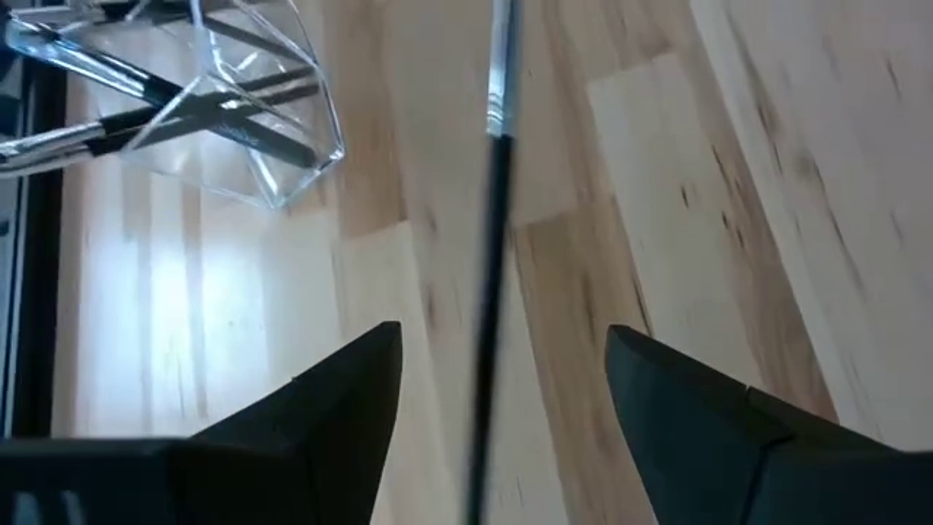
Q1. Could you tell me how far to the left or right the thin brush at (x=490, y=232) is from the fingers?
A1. 0.2 centimeters left

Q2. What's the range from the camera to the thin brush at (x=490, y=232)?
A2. 19.4 centimeters

